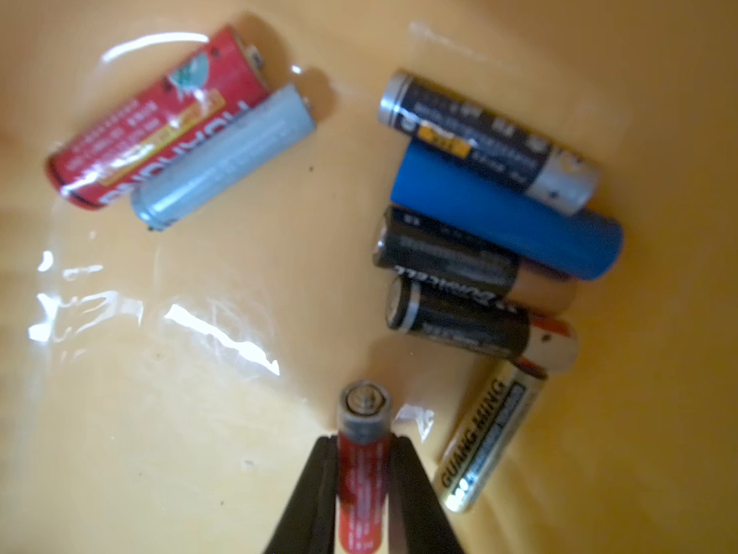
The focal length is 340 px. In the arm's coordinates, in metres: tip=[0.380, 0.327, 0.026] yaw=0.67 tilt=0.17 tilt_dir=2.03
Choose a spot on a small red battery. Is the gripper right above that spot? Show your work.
Small red battery: pixel (361, 488)
Spot straight below the gripper: (358, 454)
Gap right in the picture ≈ 0.001 m
Gap up in the picture ≈ -0.002 m
Picture right, in the arm's axes = (cos(yaw), sin(yaw)) = (cos(0.67), sin(0.67)) = (0.784, 0.621)
Picture up, in the arm's axes = (-sin(yaw), cos(yaw)) = (-0.621, 0.784)
Move = gap right · picture right + gap up · picture up = 0.001 · (0.784, 0.621) + (-0.002) · (-0.621, 0.784) = (0.002, -0.001) m
Target = tip + move = (0.380, 0.327) + (0.002, -0.001) = (0.382, 0.326) m
Distance to move = √(0.002² + (-0.001)²) = 0.002 m
Lined up (within 0.02 m)? 0.002 < 0.02, so yes
